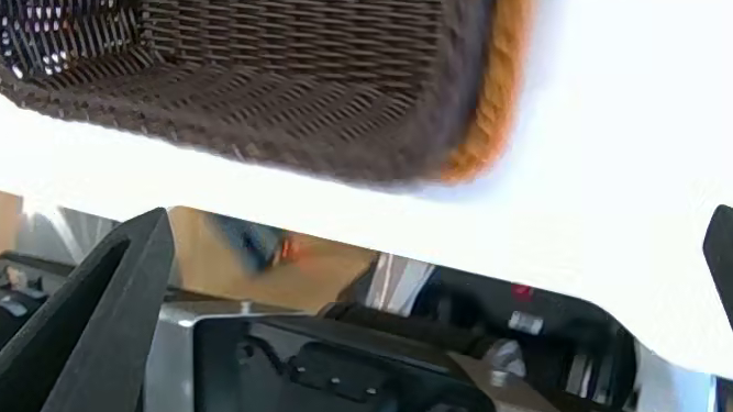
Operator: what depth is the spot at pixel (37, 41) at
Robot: 18.5 inches
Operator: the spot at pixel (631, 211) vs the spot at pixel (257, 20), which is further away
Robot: the spot at pixel (257, 20)
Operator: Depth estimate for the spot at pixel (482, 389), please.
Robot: 17.4 inches
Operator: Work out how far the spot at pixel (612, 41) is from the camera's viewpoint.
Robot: 15.5 inches
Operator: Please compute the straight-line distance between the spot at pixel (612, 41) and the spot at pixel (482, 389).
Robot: 8.6 inches
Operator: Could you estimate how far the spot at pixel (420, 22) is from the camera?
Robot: 17.4 inches
